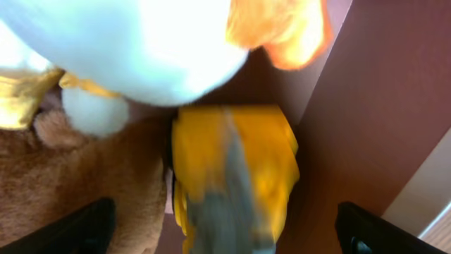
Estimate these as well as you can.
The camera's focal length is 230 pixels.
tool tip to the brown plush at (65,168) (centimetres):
7.0
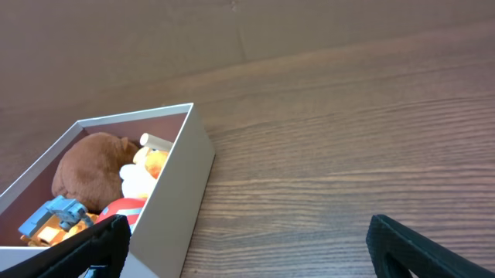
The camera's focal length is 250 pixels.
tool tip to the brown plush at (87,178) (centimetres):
27.9
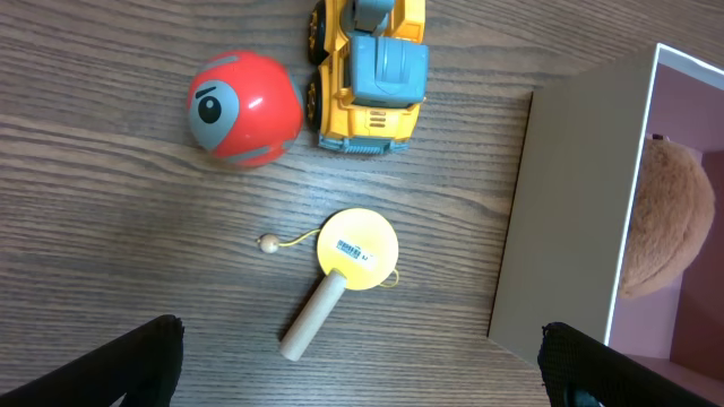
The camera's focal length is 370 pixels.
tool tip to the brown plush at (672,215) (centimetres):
20.7
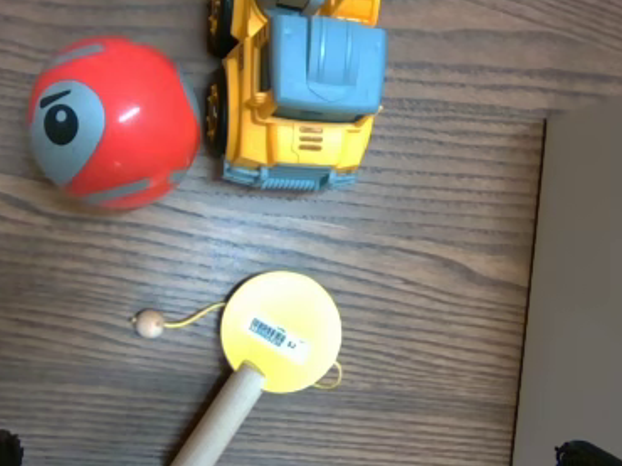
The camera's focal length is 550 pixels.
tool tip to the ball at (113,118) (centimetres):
12.0
